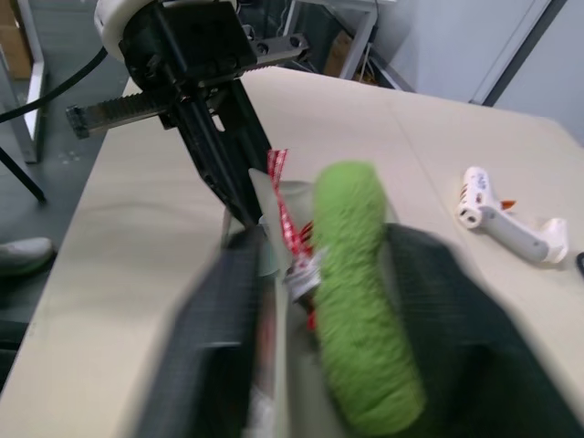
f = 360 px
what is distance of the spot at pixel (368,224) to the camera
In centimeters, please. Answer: Around 9.1 cm
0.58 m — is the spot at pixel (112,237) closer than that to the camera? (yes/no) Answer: Yes
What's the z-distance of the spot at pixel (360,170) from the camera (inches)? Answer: Around 4.0 in
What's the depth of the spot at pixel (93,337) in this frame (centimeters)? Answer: Around 23.4 cm
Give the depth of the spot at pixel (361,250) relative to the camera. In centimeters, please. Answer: Around 8.7 cm
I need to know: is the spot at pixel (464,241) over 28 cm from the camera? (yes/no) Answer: Yes
